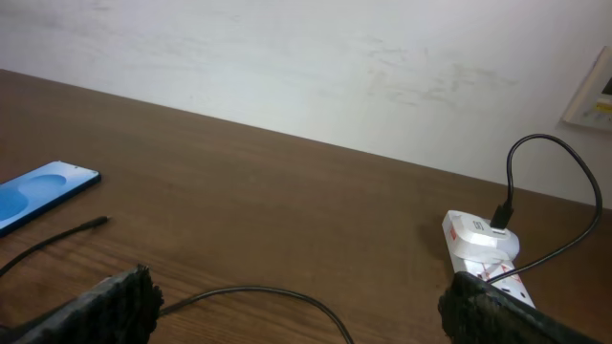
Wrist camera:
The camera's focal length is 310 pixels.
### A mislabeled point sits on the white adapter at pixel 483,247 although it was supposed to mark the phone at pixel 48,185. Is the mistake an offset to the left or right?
right

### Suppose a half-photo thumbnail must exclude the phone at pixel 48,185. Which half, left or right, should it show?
right

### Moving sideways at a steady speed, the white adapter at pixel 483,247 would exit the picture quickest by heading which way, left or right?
right

